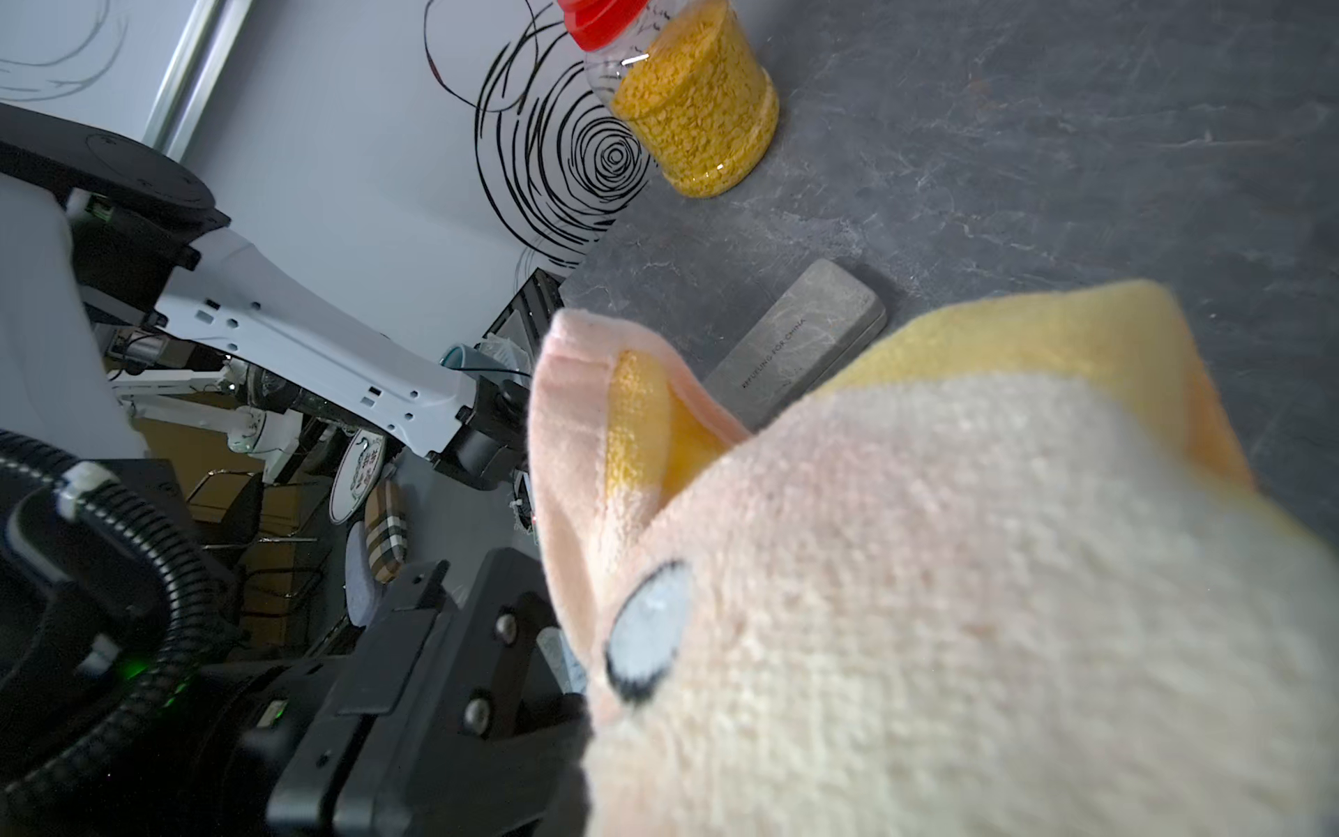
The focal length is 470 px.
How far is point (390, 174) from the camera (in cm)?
55.6
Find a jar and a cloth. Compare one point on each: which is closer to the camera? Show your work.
Jar: pixel (676, 77), depth: about 40.7 cm
Cloth: pixel (983, 612), depth: about 4.3 cm
Compare the depths: 4.3 < 40.7
Answer: cloth
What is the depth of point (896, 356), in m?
0.06
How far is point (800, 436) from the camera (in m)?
0.06
